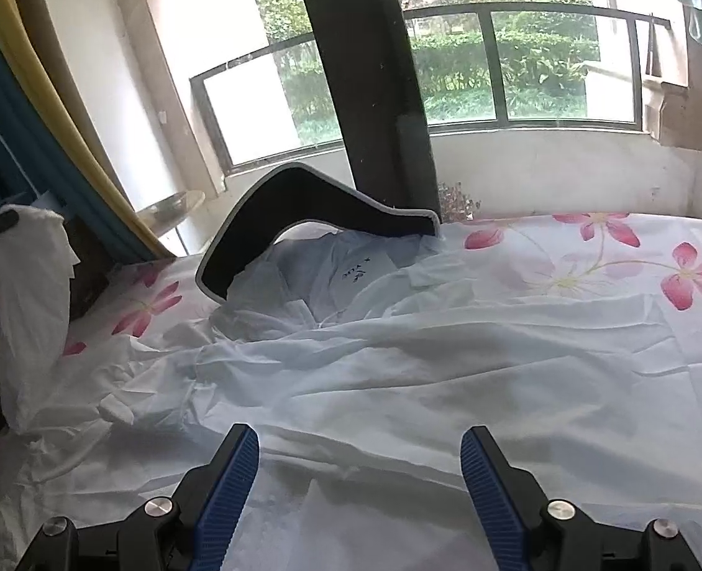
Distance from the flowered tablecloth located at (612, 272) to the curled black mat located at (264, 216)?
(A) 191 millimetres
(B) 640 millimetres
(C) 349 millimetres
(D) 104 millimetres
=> C
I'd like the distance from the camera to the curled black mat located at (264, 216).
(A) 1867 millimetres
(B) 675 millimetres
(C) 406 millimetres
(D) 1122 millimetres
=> C
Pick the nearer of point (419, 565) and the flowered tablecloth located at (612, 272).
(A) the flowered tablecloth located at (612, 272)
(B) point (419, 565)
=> B
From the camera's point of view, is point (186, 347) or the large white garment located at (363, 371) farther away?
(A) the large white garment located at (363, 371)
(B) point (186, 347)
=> B
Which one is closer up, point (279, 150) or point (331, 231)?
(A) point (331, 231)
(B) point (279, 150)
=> A
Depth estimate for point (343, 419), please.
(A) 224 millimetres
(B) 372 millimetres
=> A
